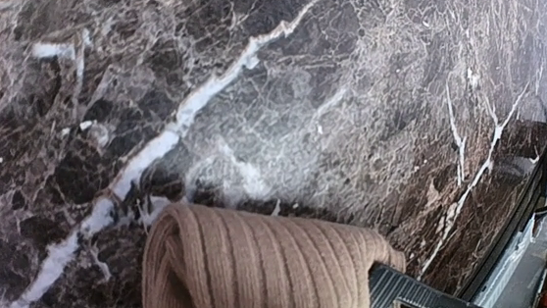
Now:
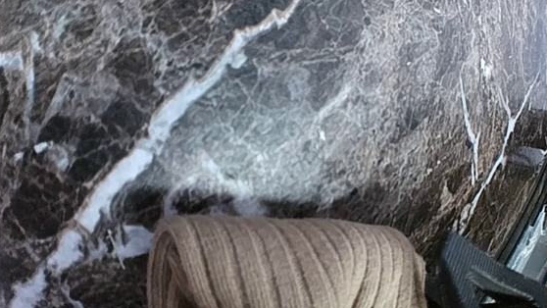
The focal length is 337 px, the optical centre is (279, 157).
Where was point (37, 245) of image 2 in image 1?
[74, 210]
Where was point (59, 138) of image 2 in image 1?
[102, 118]
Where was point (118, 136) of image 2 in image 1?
[151, 120]
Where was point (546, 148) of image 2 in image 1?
[535, 157]
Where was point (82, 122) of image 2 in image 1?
[122, 106]
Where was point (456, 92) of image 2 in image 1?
[442, 98]
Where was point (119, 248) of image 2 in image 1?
[144, 216]
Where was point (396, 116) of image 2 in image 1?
[385, 116]
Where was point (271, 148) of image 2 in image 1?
[276, 138]
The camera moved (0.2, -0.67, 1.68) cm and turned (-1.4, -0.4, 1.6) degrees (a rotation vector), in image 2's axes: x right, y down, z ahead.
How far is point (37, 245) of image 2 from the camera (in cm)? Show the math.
Match in image 1: (74, 210)
Lens distortion: too large to triangulate
Depth ≈ 6.3 cm
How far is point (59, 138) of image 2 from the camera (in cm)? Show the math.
Match in image 1: (102, 118)
Lens distortion: too large to triangulate
Depth ≈ 6.2 cm
